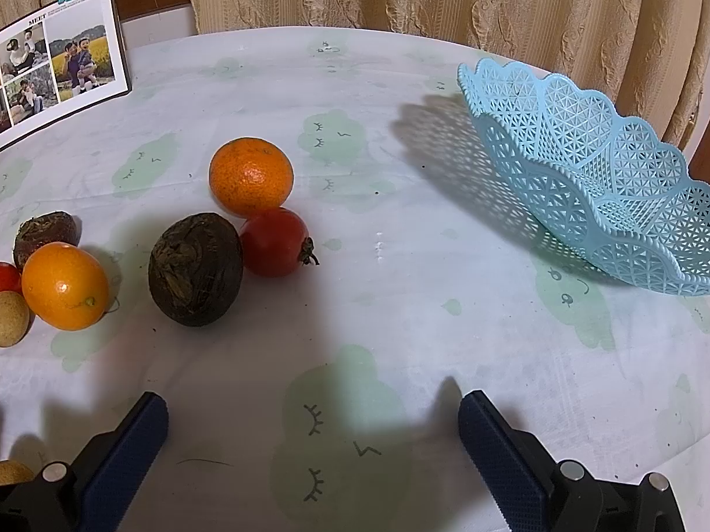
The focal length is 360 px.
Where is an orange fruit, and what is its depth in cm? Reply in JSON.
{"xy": [250, 173], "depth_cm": 14.9}
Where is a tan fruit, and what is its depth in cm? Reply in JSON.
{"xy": [4, 320], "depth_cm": 11.6}
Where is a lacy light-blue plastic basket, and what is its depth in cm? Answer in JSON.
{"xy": [592, 173], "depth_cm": 19.8}
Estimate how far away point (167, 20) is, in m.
0.52
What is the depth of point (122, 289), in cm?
14.5
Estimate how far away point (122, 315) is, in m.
0.14
